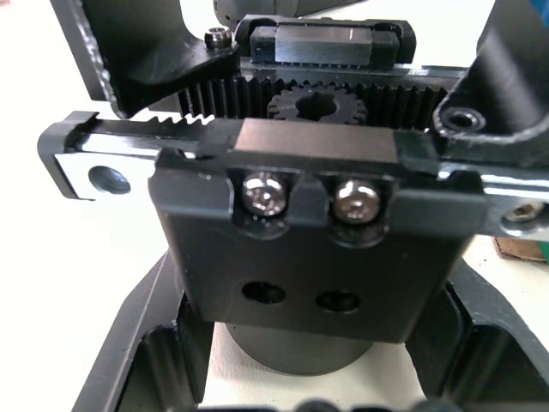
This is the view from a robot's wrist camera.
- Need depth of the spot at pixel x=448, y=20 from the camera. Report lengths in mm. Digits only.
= 275
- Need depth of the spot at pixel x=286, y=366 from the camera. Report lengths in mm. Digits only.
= 85
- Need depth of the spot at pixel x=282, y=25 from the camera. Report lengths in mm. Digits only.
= 68
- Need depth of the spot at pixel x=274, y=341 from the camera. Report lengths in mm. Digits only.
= 85
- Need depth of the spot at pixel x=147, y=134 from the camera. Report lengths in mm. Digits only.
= 61
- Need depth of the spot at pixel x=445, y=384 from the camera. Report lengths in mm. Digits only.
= 71
